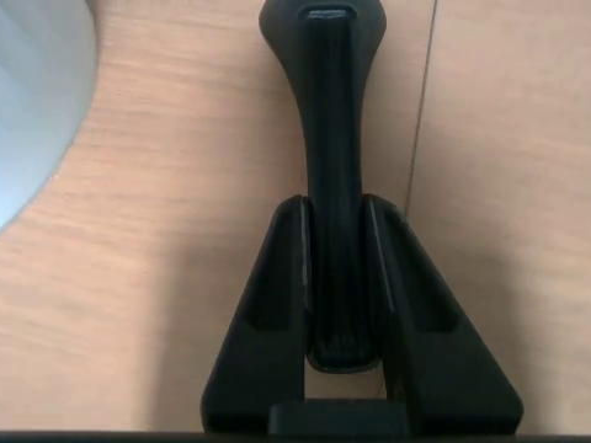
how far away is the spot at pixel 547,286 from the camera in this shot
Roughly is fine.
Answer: 13 centimeters.
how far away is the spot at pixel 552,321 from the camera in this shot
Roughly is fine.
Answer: 12 centimeters.
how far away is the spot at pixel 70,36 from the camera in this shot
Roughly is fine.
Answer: 16 centimeters.
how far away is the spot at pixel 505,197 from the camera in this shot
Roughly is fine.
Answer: 14 centimeters.
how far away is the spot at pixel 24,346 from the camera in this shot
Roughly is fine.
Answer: 13 centimeters.
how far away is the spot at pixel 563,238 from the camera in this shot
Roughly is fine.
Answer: 13 centimeters.
